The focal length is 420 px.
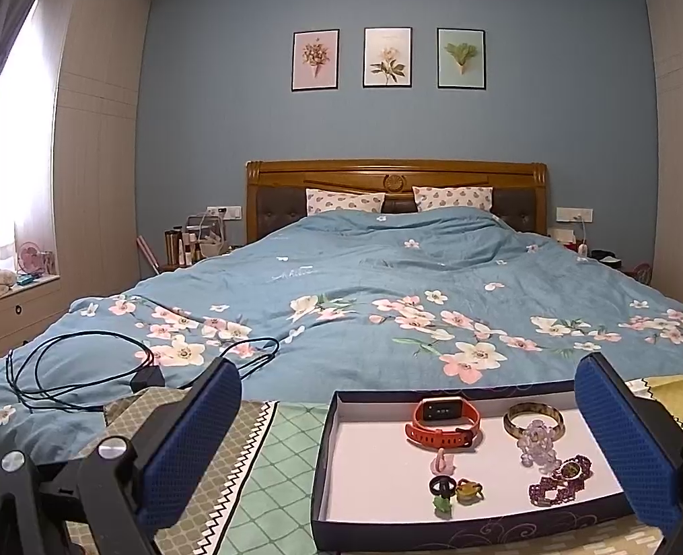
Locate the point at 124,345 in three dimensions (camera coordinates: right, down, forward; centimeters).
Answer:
(-46.3, 14.9, 78.4)

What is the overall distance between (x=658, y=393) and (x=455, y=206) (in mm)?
1828

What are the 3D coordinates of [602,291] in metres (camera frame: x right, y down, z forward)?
(0.792, 0.059, 1.090)

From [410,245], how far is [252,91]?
148.7 cm

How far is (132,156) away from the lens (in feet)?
8.620

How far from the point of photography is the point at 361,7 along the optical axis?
220.9 cm

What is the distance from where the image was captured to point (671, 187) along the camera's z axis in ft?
6.387

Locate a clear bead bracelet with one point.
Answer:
(539,443)

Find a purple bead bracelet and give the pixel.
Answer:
(560, 481)

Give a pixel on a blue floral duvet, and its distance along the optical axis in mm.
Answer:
(387, 305), 913 mm

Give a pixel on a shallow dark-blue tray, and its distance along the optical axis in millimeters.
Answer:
(328,458), 328 millimeters

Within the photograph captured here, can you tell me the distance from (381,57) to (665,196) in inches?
80.55

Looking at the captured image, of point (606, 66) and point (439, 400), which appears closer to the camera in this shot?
point (439, 400)

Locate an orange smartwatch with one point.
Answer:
(444, 423)

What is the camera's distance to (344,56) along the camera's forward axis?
7.537 feet

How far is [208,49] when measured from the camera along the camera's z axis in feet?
7.950

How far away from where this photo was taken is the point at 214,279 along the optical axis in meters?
1.307

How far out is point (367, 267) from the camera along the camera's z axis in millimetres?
1282

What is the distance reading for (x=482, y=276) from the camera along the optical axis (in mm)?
1361

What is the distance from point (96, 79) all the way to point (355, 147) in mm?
1781

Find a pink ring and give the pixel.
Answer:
[444,461]

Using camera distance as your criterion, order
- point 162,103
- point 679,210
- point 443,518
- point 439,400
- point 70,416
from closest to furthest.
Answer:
point 443,518
point 439,400
point 70,416
point 679,210
point 162,103

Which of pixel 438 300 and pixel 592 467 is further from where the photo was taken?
pixel 438 300
